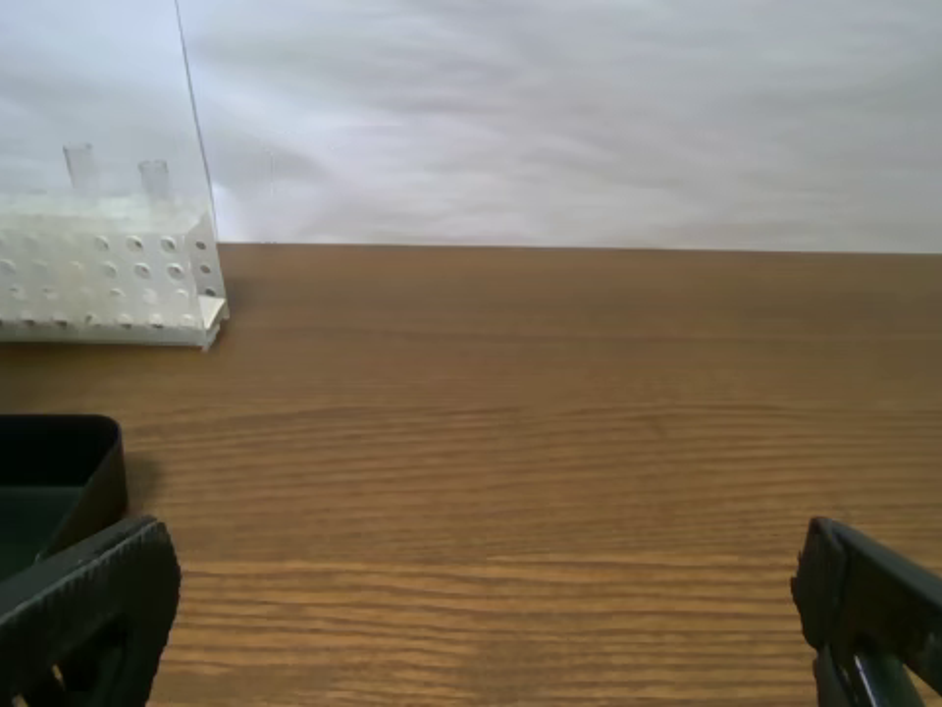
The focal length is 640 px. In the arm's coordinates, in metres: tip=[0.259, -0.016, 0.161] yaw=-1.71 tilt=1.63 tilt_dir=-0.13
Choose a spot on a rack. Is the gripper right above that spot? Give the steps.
Rack: pixel (71, 285)
Spot straight below the gripper: below the image
Gap right in the image ≈ -0.298 m
Gap up in the image ≈ 0.307 m
Image right, in the arm's axes = (cos(yaw), sin(yaw)) = (cos(-1.71), sin(-1.71)) = (-0.139, -0.990)
Image up, in the arm's axes = (-sin(yaw), cos(yaw)) = (0.990, -0.139)
Move = gap right × image right + gap up × image up = -0.298 × (-0.139, -0.990) + 0.307 × (0.990, -0.139) = (0.345, 0.252) m
New position = tip + move = (0.259, -0.016) + (0.345, 0.252) = (0.604, 0.236) m
Distance to move = √(0.345² + 0.252²) = 0.427 m
Lined up (within 0.02 m)? 0.427 ≥ 0.02, so no
